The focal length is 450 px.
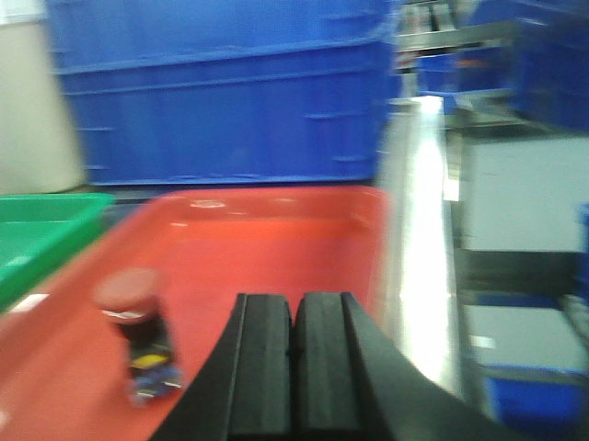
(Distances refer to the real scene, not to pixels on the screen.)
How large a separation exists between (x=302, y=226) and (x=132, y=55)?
30.9cm

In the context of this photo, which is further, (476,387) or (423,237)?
(423,237)

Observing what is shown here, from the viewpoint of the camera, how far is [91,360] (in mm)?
304

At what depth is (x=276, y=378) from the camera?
0.078 meters

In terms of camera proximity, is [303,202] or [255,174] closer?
[303,202]

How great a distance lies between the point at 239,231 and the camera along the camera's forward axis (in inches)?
17.86

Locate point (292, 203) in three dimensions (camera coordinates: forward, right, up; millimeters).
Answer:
(468, -1, 2)

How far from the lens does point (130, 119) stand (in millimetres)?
594

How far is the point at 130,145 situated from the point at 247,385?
0.586m

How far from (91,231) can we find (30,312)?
0.171 meters

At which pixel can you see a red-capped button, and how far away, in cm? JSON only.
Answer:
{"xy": [138, 335], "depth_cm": 25.4}

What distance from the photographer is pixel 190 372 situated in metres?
0.281

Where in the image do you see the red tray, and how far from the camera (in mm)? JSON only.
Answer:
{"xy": [276, 249], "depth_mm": 414}

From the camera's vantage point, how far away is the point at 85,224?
47.3cm

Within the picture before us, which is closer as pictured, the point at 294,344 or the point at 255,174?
the point at 294,344

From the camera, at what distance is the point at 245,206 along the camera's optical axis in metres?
0.483

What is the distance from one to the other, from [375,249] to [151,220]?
0.757 feet

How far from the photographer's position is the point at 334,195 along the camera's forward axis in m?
0.457

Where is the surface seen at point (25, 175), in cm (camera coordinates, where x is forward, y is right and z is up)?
(63.9, -37.3, 4.1)
